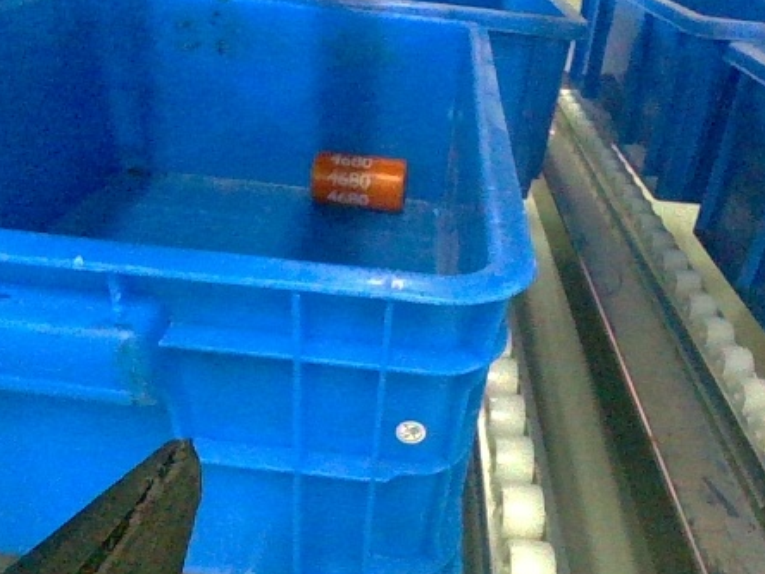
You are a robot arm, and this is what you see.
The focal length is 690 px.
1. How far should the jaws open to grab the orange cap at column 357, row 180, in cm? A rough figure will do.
about 4 centimetres
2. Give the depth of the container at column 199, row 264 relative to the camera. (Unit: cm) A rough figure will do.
about 19 centimetres
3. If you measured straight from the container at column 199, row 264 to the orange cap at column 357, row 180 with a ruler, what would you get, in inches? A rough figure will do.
about 16 inches
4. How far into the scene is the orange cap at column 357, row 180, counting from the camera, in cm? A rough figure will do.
about 57 centimetres
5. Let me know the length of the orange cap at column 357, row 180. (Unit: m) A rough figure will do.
about 0.08 metres
